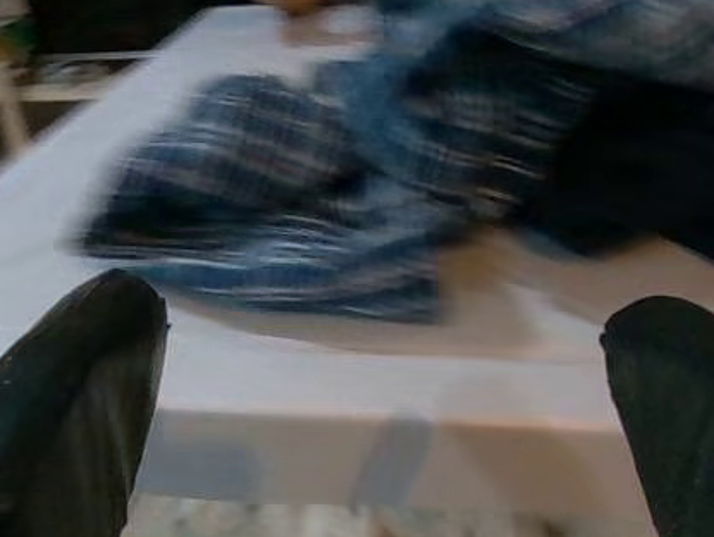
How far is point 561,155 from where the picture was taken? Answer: About 26.6 centimetres
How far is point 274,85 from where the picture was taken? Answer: About 28.4 centimetres
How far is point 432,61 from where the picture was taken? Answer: About 25.1 centimetres
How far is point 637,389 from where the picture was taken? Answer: About 9.4 centimetres
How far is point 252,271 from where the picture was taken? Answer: About 24.0 centimetres
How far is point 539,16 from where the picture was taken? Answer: About 23.3 centimetres
